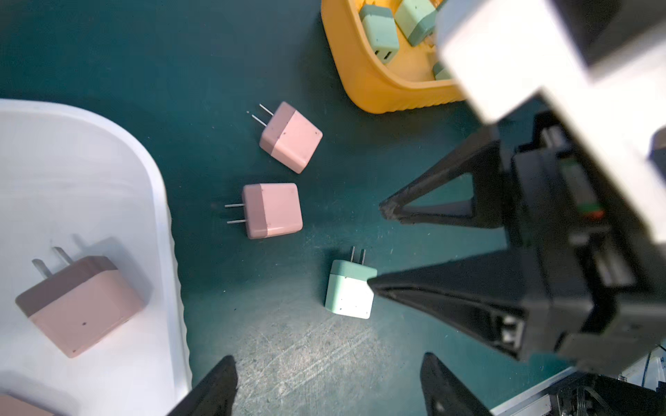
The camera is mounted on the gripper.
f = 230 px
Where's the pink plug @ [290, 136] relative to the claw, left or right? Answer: Left
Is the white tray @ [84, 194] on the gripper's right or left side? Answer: Left
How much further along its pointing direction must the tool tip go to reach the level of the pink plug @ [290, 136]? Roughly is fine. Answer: Around 15 cm
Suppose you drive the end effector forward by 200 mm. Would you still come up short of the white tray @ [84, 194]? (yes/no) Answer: No
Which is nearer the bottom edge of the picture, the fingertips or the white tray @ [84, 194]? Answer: The fingertips
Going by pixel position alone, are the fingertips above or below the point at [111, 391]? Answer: Above
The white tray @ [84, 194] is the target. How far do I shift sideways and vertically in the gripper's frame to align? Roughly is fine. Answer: Left 17 cm, then up 3 cm
